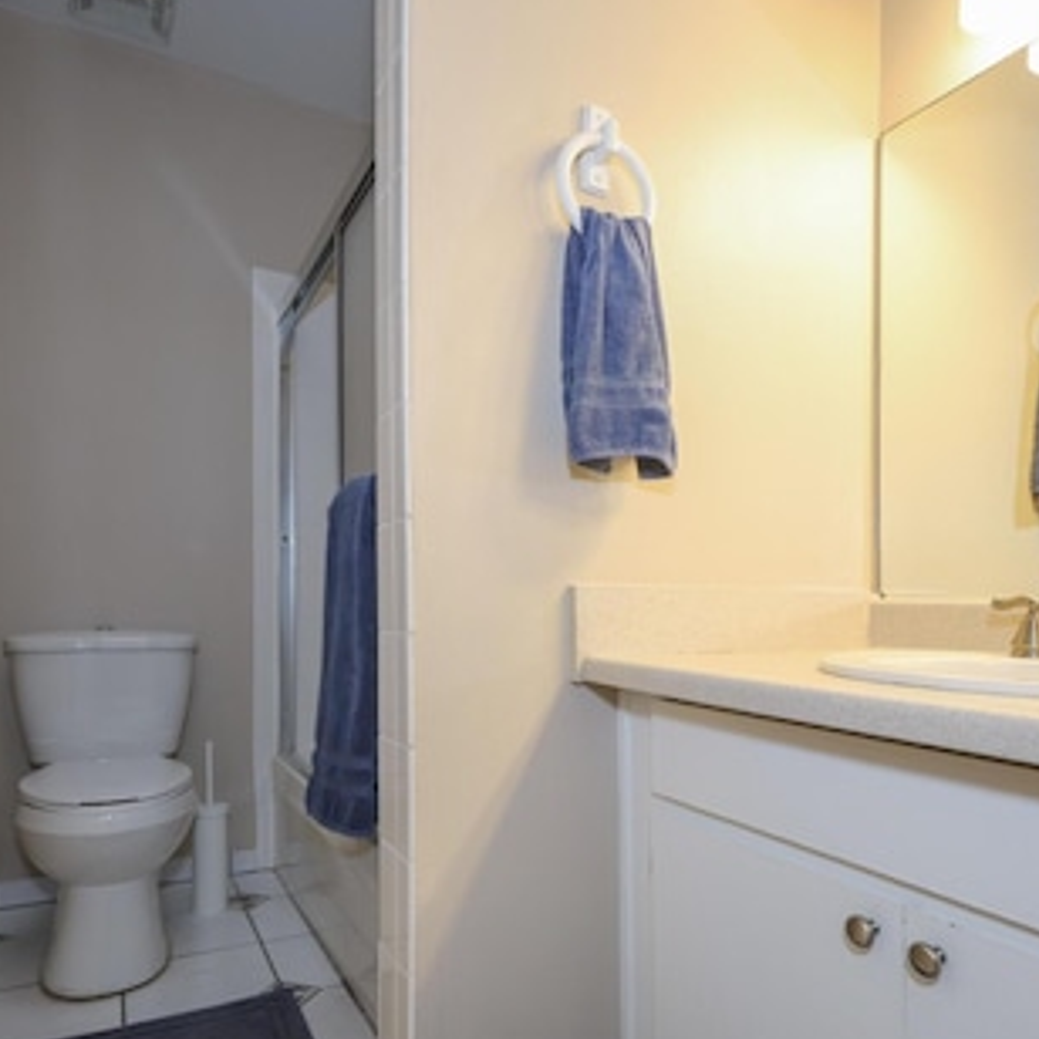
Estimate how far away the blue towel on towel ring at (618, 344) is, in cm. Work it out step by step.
Endpoints: (585, 208), (609, 473)
Real size: about 36.4 cm
Size in the image = sqrt((609 - 585)^2 + (473 - 208)^2) = 266 px
Focal length: about 780 px
Distance from the camera = focal length * real size / size in the image = 780 * 36.4 / 266 = 106.7 cm
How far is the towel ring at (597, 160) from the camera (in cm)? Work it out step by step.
Endpoints: (581, 109), (581, 221)
Real size: about 15.8 cm
Size in the image = 221 - 109 = 112 px
Distance from the camera = focal length * real size / size in the image = 780 * 15.8 / 112 = 110.0 cm
